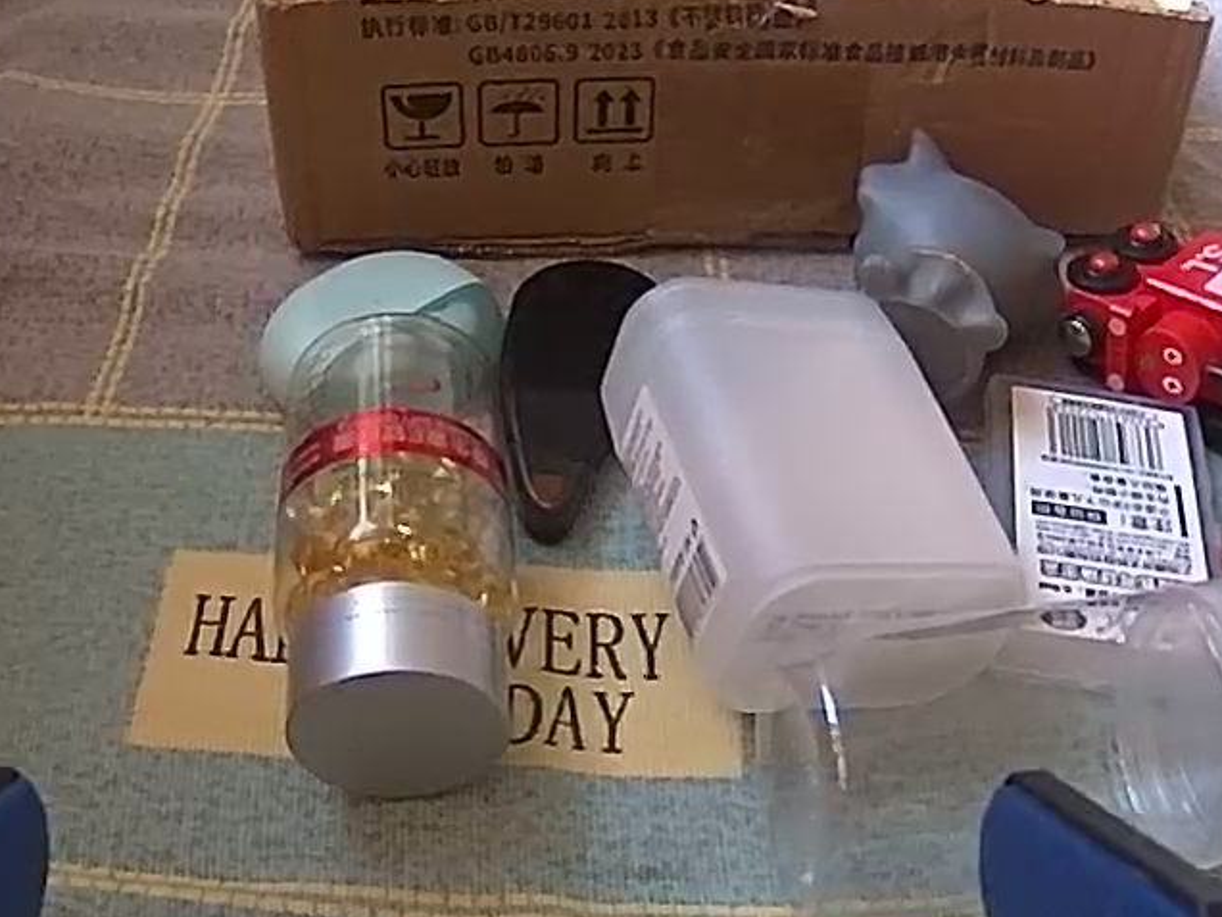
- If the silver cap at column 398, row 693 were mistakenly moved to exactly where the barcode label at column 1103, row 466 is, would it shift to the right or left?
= right
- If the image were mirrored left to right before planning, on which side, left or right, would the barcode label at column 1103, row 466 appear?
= left
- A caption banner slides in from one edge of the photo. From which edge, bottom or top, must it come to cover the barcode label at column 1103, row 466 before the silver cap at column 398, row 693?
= top
